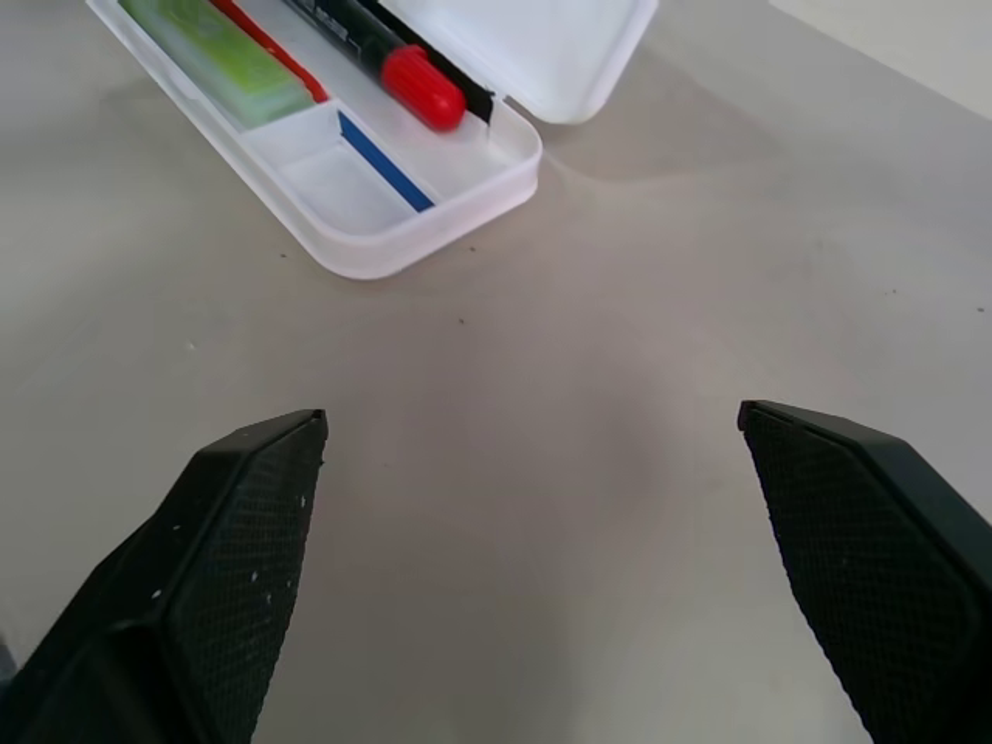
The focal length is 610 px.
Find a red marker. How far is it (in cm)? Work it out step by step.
Location: (406, 70)
Edges: (367, 70), (397, 37)
Size in the image = sqrt((397 - 367)**2 + (70 - 37)**2) = 45 px
Physical size ~ 1.6 cm
Depth = focal length * physical size / size in the image = 610 * 1.6 / 45 = 21.7 cm
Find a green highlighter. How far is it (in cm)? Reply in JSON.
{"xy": [217, 55], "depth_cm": 20.7}
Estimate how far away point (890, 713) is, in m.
0.065
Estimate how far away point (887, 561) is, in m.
0.066
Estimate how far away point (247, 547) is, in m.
0.069
